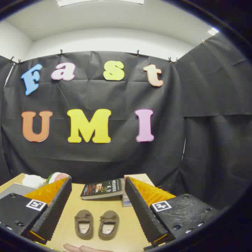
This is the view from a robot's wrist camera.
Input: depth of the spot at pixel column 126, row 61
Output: 1.006 m.
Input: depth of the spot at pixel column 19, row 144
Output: 0.684 m.
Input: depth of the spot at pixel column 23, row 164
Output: 0.674 m.
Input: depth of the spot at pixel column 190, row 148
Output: 0.904 m.
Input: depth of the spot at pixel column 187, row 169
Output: 0.866 m.
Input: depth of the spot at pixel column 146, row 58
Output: 1.069 m.
